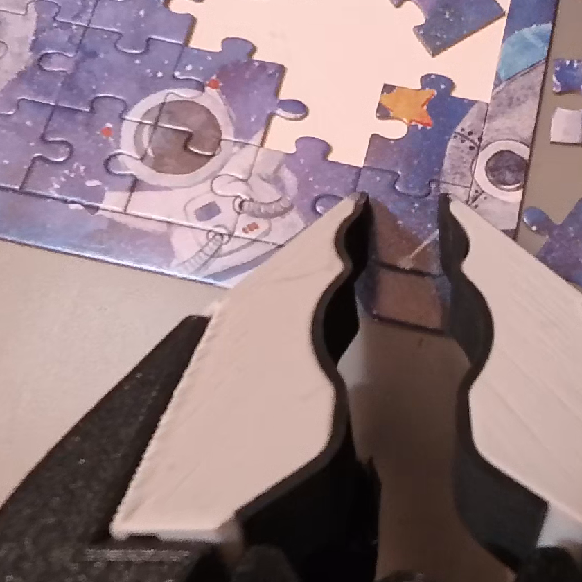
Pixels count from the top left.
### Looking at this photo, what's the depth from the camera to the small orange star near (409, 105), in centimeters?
15.7

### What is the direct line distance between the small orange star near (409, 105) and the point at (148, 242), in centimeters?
8.4

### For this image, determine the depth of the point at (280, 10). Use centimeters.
17.3

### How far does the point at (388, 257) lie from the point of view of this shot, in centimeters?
15.1

